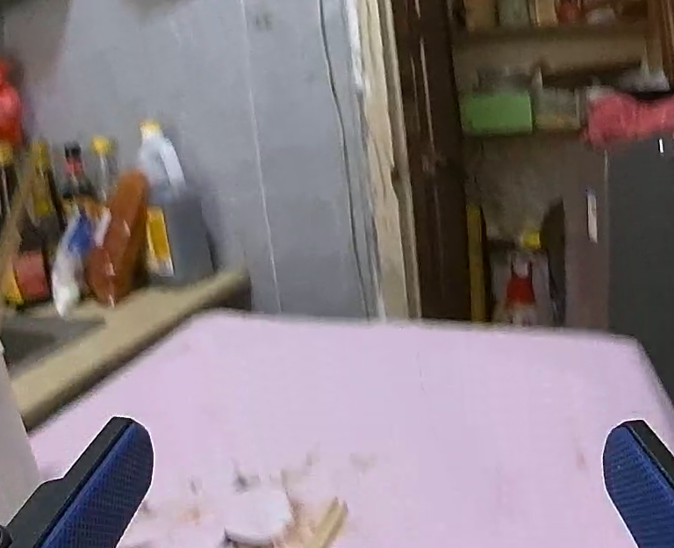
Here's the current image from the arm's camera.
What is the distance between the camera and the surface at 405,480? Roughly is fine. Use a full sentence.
From the lens, the surface at 405,480 is about 31 centimetres away.
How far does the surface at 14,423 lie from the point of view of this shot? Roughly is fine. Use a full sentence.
Judging by eye, the surface at 14,423 is 24 centimetres from the camera.
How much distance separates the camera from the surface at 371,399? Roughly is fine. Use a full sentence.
Relative to the camera, the surface at 371,399 sits at a depth of 40 centimetres.
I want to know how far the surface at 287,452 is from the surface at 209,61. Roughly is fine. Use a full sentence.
The direct distance between the surface at 287,452 and the surface at 209,61 works out to 63 centimetres.
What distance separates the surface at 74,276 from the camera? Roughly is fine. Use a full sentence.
The depth of the surface at 74,276 is 75 centimetres.
